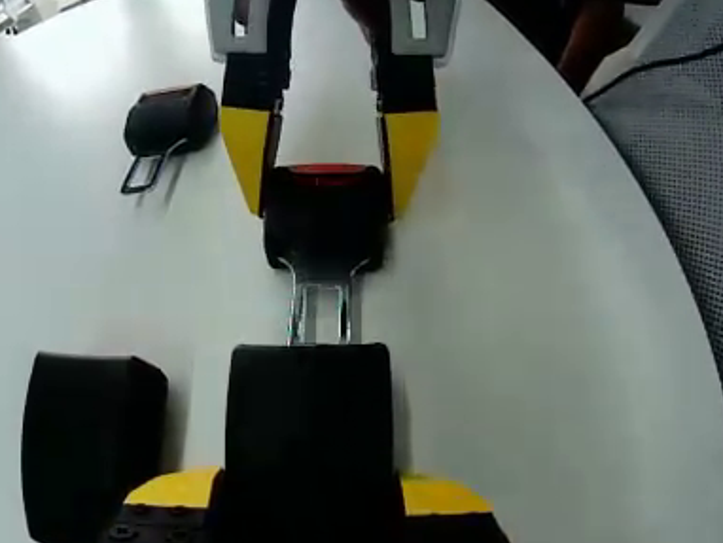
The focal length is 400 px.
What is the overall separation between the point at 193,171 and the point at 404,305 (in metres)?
0.134

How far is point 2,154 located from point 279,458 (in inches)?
13.46

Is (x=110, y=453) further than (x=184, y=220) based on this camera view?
No

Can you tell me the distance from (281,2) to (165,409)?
165 mm

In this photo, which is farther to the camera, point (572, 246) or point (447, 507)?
point (572, 246)

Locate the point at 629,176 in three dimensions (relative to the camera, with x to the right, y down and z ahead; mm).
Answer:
(180, -62, 217)

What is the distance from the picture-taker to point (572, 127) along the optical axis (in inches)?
9.43

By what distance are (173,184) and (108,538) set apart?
7.04 inches

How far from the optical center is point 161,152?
0.198 m

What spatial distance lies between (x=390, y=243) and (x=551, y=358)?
3.38 inches

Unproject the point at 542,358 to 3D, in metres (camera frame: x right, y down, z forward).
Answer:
(0.075, 0.034, 0.149)

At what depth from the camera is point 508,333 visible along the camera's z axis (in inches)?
6.09

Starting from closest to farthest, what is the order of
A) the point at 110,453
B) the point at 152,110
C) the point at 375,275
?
the point at 110,453 < the point at 375,275 < the point at 152,110

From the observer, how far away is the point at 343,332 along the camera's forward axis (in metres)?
0.149

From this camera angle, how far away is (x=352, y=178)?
159 mm

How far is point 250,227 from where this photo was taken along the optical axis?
179mm

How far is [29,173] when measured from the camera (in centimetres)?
20.7

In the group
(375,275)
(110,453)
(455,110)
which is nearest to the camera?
(110,453)

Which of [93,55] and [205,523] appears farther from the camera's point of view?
[93,55]

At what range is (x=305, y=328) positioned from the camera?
0.497ft

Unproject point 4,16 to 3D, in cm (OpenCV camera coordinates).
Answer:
(-284.3, -223.4, 178.9)

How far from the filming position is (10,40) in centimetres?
45.3

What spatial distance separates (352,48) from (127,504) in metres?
0.323
